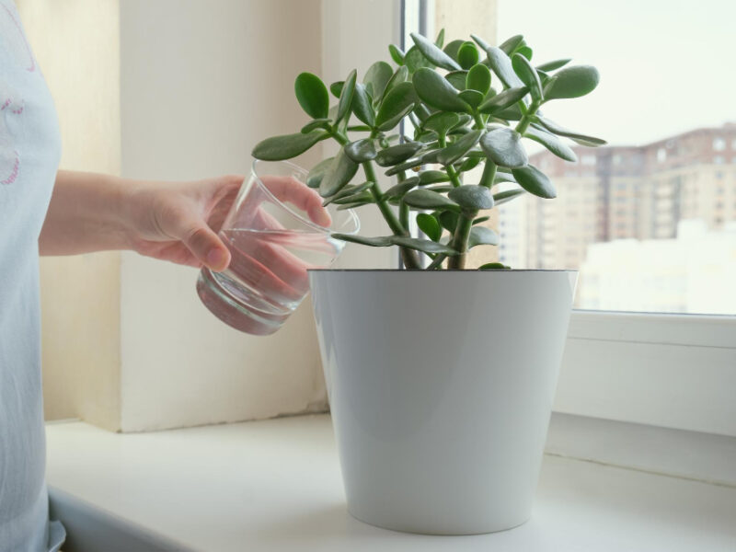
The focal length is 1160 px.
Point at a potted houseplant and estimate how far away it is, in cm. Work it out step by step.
Pixel: (433, 316)
Edge pixels: (441, 32), (441, 533)
Span in pixels = 533 − 32 = 501 px
Physical span ≈ 28.6 cm
Distance = focal length × physical span ÷ span in pixels = 1160 × 28.6 ÷ 501 = 66.2 cm
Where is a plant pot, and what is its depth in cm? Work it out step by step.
Pixel: (441, 390)
Edge pixels: (439, 534), (444, 270)
Span in pixels = √((444 − 439)² + (534 − 270)²) = 264 px
Physical span ≈ 15.0 cm
Distance = focal length × physical span ÷ span in pixels = 1160 × 15.0 ÷ 264 = 65.9 cm
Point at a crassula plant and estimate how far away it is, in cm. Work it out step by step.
Pixel: (438, 143)
Edge pixels: (256, 156), (595, 85)
Span in pixels = √((595 − 256)² + (156 − 85)²) = 346 px
Physical span ≈ 20.2 cm
Distance = focal length × physical span ÷ span in pixels = 1160 × 20.2 ÷ 346 = 67.7 cm
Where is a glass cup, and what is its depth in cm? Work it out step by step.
Pixel: (272, 247)
Edge pixels: (234, 327), (305, 172)
Span in pixels = √((305 − 234)² + (327 − 172)²) = 170 px
Physical span ≈ 11.4 cm
Distance = focal length × physical span ÷ span in pixels = 1160 × 11.4 ÷ 170 = 77.8 cm
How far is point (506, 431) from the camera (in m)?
0.66
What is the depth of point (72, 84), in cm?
105.7
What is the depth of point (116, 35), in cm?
97.5
